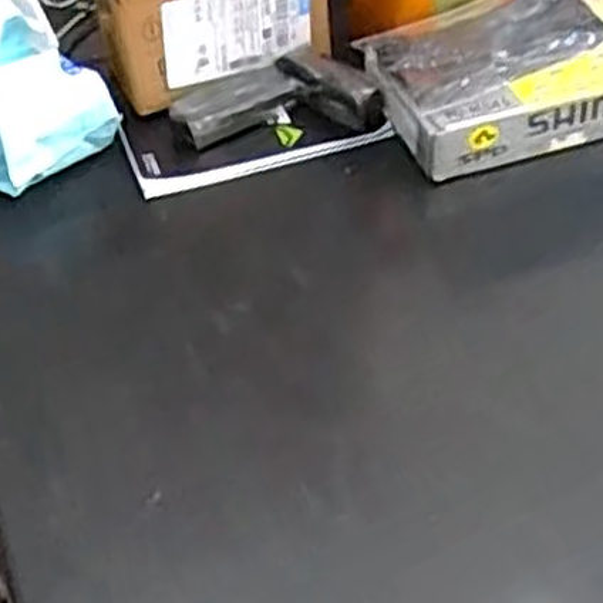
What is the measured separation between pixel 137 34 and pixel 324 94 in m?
0.163

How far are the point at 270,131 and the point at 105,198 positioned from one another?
147 millimetres

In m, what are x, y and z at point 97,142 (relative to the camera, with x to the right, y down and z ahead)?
(-0.166, -0.129, 0.786)

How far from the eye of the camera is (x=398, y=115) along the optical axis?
0.787 meters

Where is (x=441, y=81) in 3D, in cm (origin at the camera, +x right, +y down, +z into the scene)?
(10.7, -17.0, 77.2)

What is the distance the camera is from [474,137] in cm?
77.3

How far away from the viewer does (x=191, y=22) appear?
789 millimetres

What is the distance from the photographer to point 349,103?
0.819 meters

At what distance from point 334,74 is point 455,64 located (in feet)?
0.340

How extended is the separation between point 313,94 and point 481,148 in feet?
0.481

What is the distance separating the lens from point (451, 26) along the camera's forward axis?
0.806 metres

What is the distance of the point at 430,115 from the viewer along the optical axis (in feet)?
2.500

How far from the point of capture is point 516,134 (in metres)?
0.785

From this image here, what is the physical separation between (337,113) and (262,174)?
0.085 metres

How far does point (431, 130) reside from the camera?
762mm

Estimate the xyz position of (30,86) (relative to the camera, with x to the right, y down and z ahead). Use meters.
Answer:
(-0.211, -0.169, 0.747)

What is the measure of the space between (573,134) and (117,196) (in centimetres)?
36.6

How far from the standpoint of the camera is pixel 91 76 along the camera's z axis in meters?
0.757
